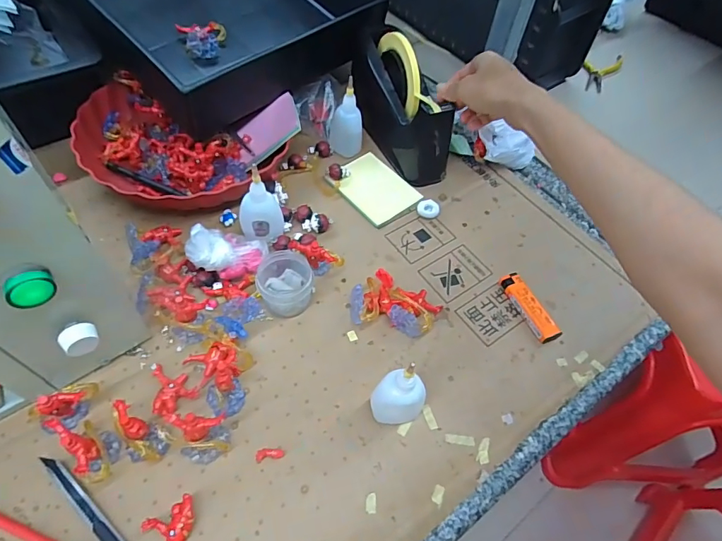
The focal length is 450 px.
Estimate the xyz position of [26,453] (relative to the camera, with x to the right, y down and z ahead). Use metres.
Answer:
(-0.273, 0.149, 0.367)

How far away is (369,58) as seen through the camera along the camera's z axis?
580 mm

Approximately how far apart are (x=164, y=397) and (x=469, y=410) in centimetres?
27.0

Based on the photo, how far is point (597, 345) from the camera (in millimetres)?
466

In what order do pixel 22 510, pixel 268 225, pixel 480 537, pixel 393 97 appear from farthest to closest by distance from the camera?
pixel 480 537 > pixel 393 97 > pixel 268 225 > pixel 22 510

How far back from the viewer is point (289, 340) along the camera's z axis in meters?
0.440

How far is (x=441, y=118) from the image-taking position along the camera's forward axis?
52.2cm

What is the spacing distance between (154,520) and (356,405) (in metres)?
0.179

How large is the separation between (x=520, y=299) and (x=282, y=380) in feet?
0.848

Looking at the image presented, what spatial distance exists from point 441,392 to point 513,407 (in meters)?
0.066

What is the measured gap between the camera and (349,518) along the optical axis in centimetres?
35.6

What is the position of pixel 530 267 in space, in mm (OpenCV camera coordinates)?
(192, -4, 508)

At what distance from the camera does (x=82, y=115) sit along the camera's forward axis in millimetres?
533

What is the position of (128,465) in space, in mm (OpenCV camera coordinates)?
(-189, 158, 365)

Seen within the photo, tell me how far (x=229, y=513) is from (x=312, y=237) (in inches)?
10.97

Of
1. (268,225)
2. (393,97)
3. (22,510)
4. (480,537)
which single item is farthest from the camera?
(480,537)

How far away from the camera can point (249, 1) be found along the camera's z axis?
688 millimetres

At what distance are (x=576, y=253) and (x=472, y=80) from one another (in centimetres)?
24.1

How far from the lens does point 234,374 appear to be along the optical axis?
0.410 m

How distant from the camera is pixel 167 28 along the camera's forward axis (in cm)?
62.6

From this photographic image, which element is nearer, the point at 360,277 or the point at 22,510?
the point at 22,510

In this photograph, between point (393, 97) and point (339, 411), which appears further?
point (393, 97)

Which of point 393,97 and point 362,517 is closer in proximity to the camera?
point 362,517
